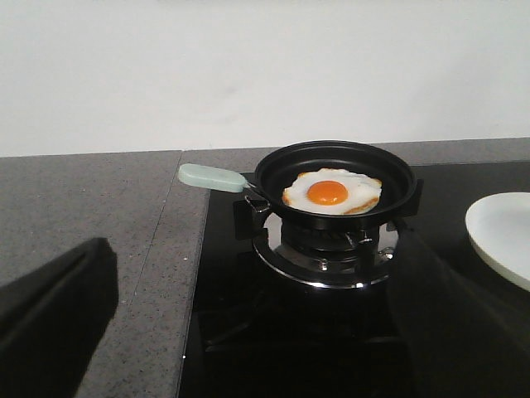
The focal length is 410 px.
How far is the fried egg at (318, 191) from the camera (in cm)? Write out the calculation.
Real size ≈ 10.1 cm
Endpoints: (283, 191), (381, 191)
Apparent size = 381 - 283 = 98 px
Distance = focal length * real size / apparent size = 410 * 10.1 / 98 = 42.3 cm
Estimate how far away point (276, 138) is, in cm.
71.1
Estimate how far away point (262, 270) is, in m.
0.427
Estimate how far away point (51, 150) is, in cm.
70.0
